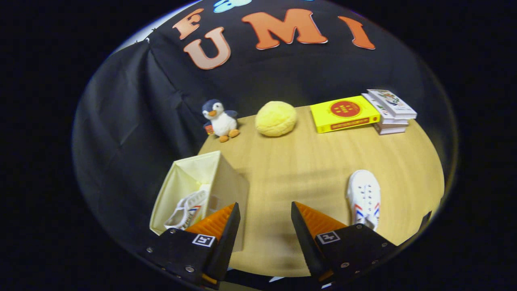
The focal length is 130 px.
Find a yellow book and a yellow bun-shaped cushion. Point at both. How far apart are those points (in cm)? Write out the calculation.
Yellow book: pixel (347, 112), depth ≈ 40.0 cm
Yellow bun-shaped cushion: pixel (275, 119), depth ≈ 44.6 cm
Gap across the image ≈ 27.2 cm
Depth gap = 44.6 − 40.0 = 4.6 cm
Distance = √(gap across the image² + depth gap²) = √(27.2² + 4.6²) = 27.6 cm
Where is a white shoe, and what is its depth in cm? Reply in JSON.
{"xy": [363, 191], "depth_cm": 22.3}
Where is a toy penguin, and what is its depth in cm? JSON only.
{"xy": [223, 122], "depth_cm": 56.3}
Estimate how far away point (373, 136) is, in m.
0.35
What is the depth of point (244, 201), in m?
0.33
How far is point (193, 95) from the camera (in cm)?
76.1
